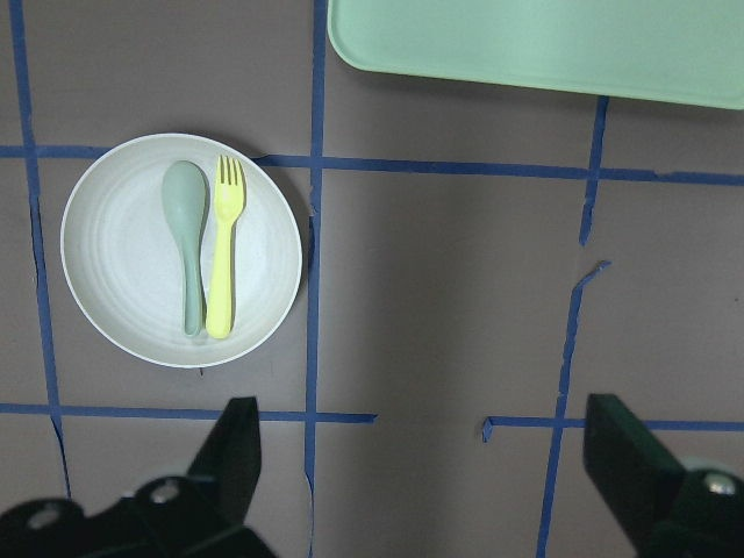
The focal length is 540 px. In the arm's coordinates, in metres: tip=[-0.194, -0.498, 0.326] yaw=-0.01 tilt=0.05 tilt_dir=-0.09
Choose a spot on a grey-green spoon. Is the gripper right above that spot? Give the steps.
Grey-green spoon: pixel (184, 185)
Where the gripper would land: (384, 244)
Gap right in the picture ≈ -0.164 m
Gap up in the picture ≈ 0.055 m
Picture right, in the arm's axes = (cos(yaw), sin(yaw)) = (cos(-0.01), sin(-0.01)) = (1.000, -0.010)
Picture up, in the arm's axes = (-sin(yaw), cos(yaw)) = (0.010, 1.000)
Move = gap right × picture right + gap up × picture up = -0.164 × (1.000, -0.010) + 0.055 × (0.010, 1.000) = (-0.163, 0.057) m
New position = tip + move = (-0.194, -0.498) + (-0.163, 0.057) = (-0.357, -0.441) m
Distance to move = √((-0.163)² + 0.057²) = 0.173 m
Lined up (within 0.02 m)? 0.173 ≥ 0.02, so no
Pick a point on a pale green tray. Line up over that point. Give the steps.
Pale green tray: pixel (675, 51)
Where the gripper would land: (384, 244)
Gap right in the picture ≈ 0.239 m
Gap up in the picture ≈ 0.154 m
Picture right, in the arm's axes = (cos(yaw), sin(yaw)) = (cos(-0.01), sin(-0.01)) = (1.000, -0.010)
Picture up, in the arm's axes = (-sin(yaw), cos(yaw)) = (0.010, 1.000)
Move = gap right × picture right + gap up × picture up = 0.239 × (1.000, -0.010) + 0.154 × (0.010, 1.000) = (0.241, 0.152) m
New position = tip + move = (-0.194, -0.498) + (0.241, 0.152) = (0.047, -0.346) m
Distance to move = √(0.241² + 0.152²) = 0.285 m
Lined up already (within 0.02 m)? 0.285 ≥ 0.02, so no
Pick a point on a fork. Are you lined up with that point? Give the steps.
Fork: pixel (228, 180)
Where the gripper would land: (384, 244)
Gap right in the picture ≈ -0.127 m
Gap up in the picture ≈ 0.058 m
Picture right, in the arm's axes = (cos(yaw), sin(yaw)) = (cos(-0.01), sin(-0.01)) = (1.000, -0.010)
Picture up, in the arm's axes = (-sin(yaw), cos(yaw)) = (0.010, 1.000)
Move = gap right × picture right + gap up × picture up = -0.127 × (1.000, -0.010) + 0.058 × (0.010, 1.000) = (-0.126, 0.059) m
New position = tip + move = (-0.194, -0.498) + (-0.126, 0.059) = (-0.320, -0.439) m
Distance to move = √((-0.126)² + 0.059²) = 0.139 m
Lined up (within 0.02 m)? 0.139 ≥ 0.02, so no
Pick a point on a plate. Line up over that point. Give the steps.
Plate: pixel (120, 255)
Where the gripper would land: (384, 244)
Gap right in the picture ≈ -0.228 m
Gap up in the picture ≈ -0.003 m
Picture right, in the arm's axes = (cos(yaw), sin(yaw)) = (cos(-0.01), sin(-0.01)) = (1.000, -0.010)
Picture up, in the arm's axes = (-sin(yaw), cos(yaw)) = (0.010, 1.000)
Move = gap right × picture right + gap up × picture up = -0.228 × (1.000, -0.010) + (-0.003) × (0.010, 1.000) = (-0.228, -0.001) m
New position = tip + move = (-0.194, -0.498) + (-0.228, -0.001) = (-0.422, -0.499) m
Distance to move = √((-0.228)² + (-0.001)²) = 0.228 m
Lined up already (within 0.02 m)? 0.228 ≥ 0.02, so no
